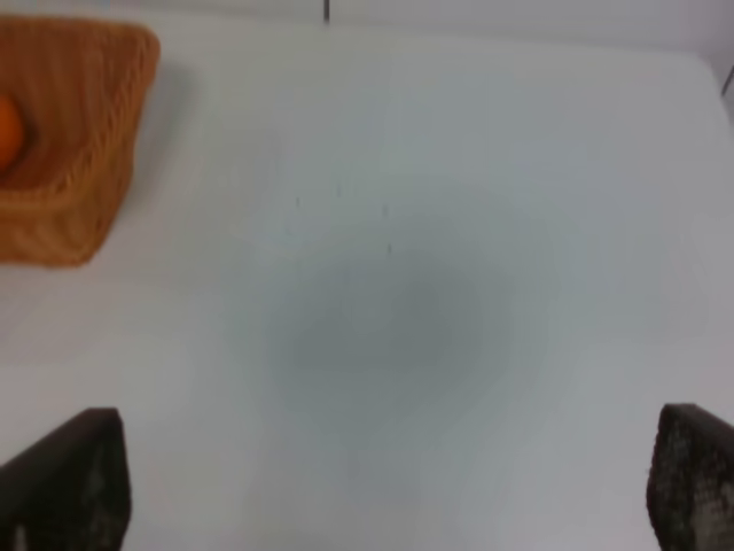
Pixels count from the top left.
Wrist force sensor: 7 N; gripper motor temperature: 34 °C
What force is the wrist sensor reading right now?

The wrist force sensor reads 7 N.

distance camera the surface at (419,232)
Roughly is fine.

about 514 millimetres

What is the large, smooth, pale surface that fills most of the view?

It looks like a white tabletop.

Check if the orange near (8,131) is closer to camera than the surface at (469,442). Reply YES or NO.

NO

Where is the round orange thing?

It is inside the brown container on the white table.

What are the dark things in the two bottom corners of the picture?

The gripper's fingers

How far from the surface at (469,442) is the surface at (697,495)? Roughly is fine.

about 315 millimetres

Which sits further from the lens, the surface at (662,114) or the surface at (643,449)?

the surface at (662,114)

